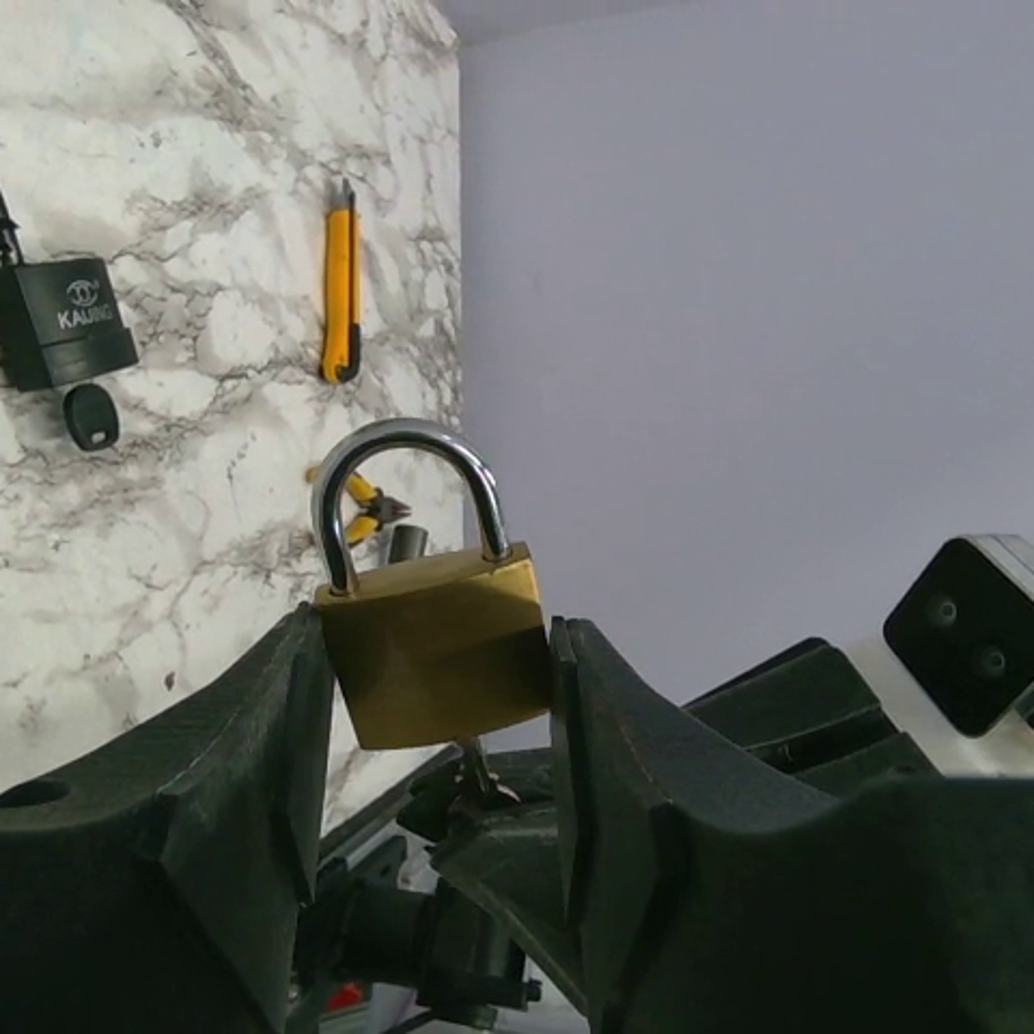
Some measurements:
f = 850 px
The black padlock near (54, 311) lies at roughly 33 centimetres from the camera.
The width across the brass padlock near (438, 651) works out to 4 centimetres.
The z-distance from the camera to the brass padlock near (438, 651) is 14 centimetres.
